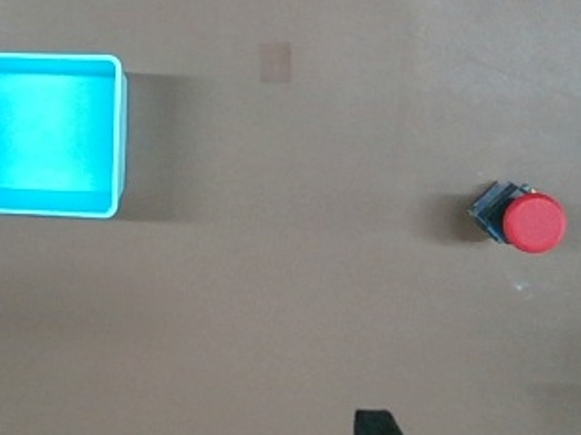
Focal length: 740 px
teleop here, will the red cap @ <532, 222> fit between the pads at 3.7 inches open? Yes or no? yes
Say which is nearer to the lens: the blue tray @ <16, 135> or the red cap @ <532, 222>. the red cap
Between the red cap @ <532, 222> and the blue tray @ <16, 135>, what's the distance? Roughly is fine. 37 centimetres
